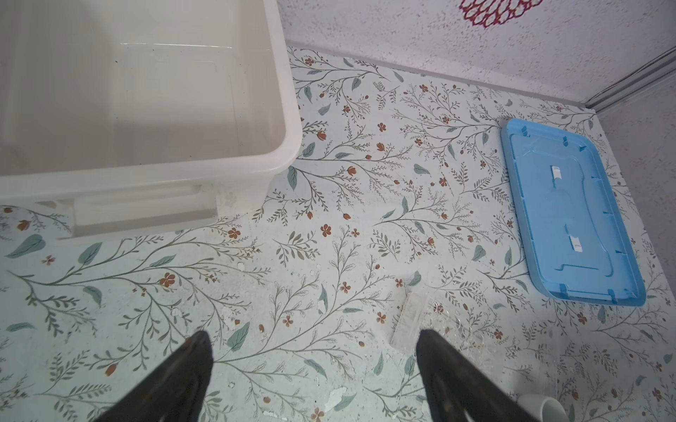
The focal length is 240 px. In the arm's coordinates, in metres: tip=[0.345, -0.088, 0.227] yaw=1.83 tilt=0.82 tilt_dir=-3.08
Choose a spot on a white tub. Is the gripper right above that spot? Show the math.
White tub: pixel (151, 134)
Going straight down, the gripper lands at: (280, 313)
Offset right in the picture ≈ -0.187 m
Offset up in the picture ≈ 0.222 m
Picture right, in the arm's axes = (cos(yaw), sin(yaw)) = (cos(1.83), sin(1.83)) = (-0.256, 0.967)
Picture up, in the arm's axes = (-sin(yaw), cos(yaw)) = (-0.967, -0.256)
Move = offset right × picture right + offset up × picture up = -0.187 × (-0.256, 0.967) + 0.222 × (-0.967, -0.256) = (-0.167, -0.238) m
Goal = tip + move = (0.345, -0.088) + (-0.167, -0.238) = (0.178, -0.326) m
Distance to move = √((-0.167)² + (-0.238)²) = 0.291 m
Lined up (within 0.02 m)? 0.291 ≥ 0.02, so no
